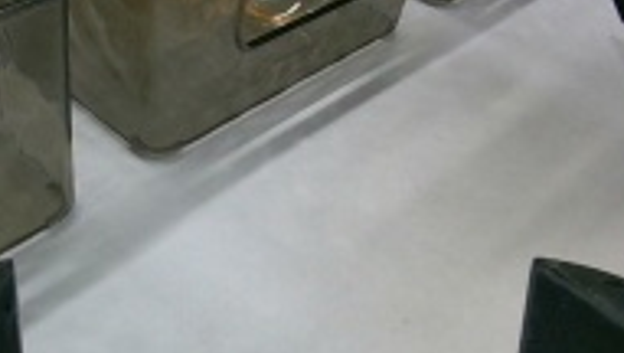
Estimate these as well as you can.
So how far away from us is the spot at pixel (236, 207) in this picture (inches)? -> 9.1 inches or so.
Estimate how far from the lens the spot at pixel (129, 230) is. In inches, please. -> About 8.4 inches from the camera.
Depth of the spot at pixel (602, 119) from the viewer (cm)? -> The camera is 31.3 centimeters from the spot at pixel (602, 119).
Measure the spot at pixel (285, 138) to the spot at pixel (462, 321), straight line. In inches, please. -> They're about 3.6 inches apart.
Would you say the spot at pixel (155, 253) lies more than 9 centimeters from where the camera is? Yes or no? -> Yes
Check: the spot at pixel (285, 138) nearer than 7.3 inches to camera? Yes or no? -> No
